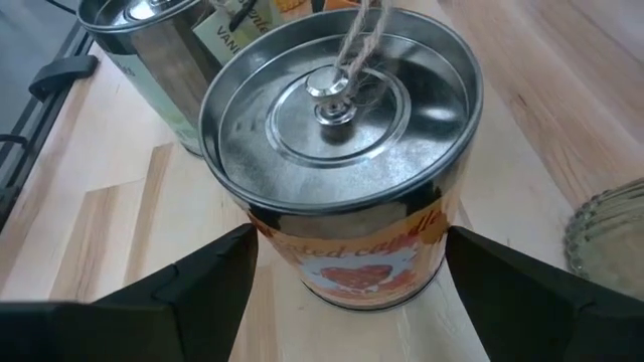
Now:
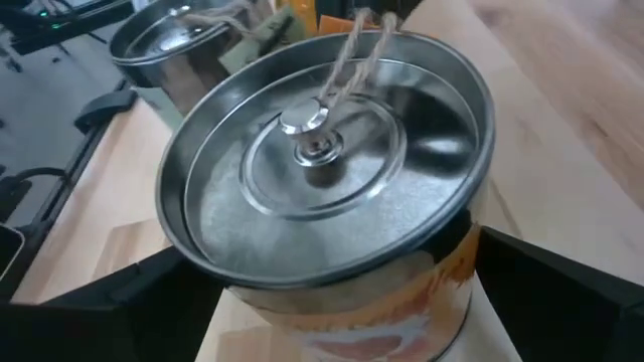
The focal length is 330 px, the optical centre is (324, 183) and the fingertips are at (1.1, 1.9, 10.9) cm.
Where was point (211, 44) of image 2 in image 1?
[186, 15]
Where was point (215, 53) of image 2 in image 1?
[190, 24]
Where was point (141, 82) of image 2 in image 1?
[115, 49]
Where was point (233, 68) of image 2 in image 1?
[206, 39]
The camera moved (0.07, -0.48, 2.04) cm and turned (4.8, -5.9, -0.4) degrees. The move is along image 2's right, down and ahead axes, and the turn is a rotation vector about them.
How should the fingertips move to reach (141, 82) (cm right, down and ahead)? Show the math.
Same point in image 1: (115, 49)
Lens distortion: small
With the camera's turn undone = (115, 49) rotated by (-4.8, 5.9, 0.4) degrees = (166, 85)
Parallax in x = 166 - 141 = 25 px
Pixels from centre = 166 - 324 = -158 px
Depth = (focal length * move right - pixels from centre * move ahead) / parallax = (330 * 0.07 - (-158) * 2.04) / 25 = (23.1 - (-322.32)) / 25 = 345.42 / 25 = 13.8 cm
Right of the camera ≈ -7.8 cm
Down from the camera ≈ -4.3 cm
Offset = (right, down, depth) - fingertips = (-7.8, -4.3, 13.8) - (1.1, 1.9, 10.9) = (-8.9, -6.2, 2.9) cm
If I closed now, would that point be between the fingertips? no
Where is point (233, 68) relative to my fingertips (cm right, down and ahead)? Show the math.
Same point in image 1: (206, 39)
Lens distortion: small
With the camera's turn undone = (206, 39) rotated by (-4.8, 5.9, 0.4) degrees = (247, 74)
Parallax in x = 247 - 233 = 14 px
Pixels from centre = 247 - 324 = -77 px
Depth = (focal length * move right - pixels from centre * move ahead) / parallax = (330 * 0.07 - (-77) * 2.04) / 14 = (23.1 - (-157.08)) / 14 = 180.18 / 14 = 12.9 cm
Right of the camera = (x - centre x) * depth / focal length = (233 - 324) * 12.9 / 330 = -3.6 cm
Down from the camera = (y - centre y) * depth / focal length = (68 - 183) * 12.9 / 330 = -4.5 cm
Offset = (right, down, depth) - fingertips = (-3.6, -4.5, 12.9) - (1.1, 1.9, 10.9) = (-4.7, -6.4, 2.0) cm
If I closed now, would that point be between the fingertips? no
